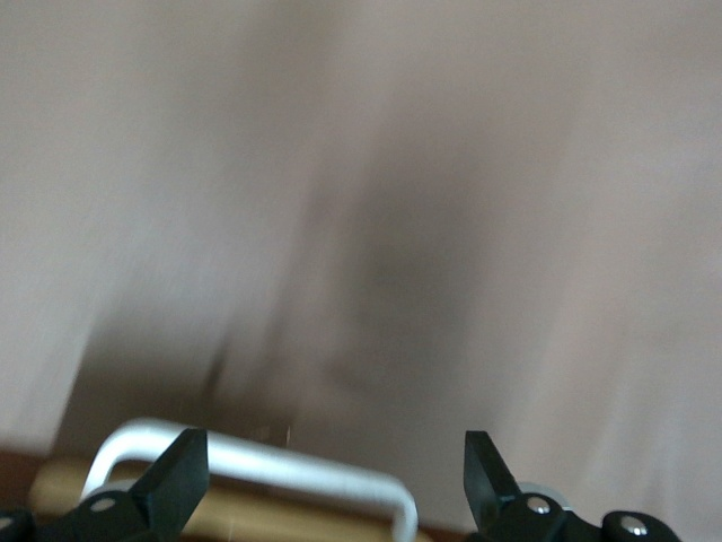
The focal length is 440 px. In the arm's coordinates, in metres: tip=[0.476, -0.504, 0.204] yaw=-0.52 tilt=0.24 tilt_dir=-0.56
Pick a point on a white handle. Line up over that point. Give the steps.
White handle: at (143, 439)
Where the gripper would land: (293, 325)
Error right in the picture ≈ -0.090 m
Error up in the picture ≈ -0.030 m
Picture right, in the arm's axes = (cos(yaw), sin(yaw)) = (cos(-0.52), sin(-0.52)) = (0.868, -0.497)
Picture up, in the arm's axes = (-sin(yaw), cos(yaw)) = (0.497, 0.868)
Move = error right × picture right + error up × picture up = -0.090 × (0.868, -0.497) + (-0.030) × (0.497, 0.868) = (-0.093, 0.019) m
Target = tip + move = (0.476, -0.504) + (-0.093, 0.019) = (0.383, -0.485) m
Distance to move = √((-0.093)² + 0.019²) = 0.095 m
Lined up before moving (within 0.02 m)? 0.095 ≥ 0.02, so no
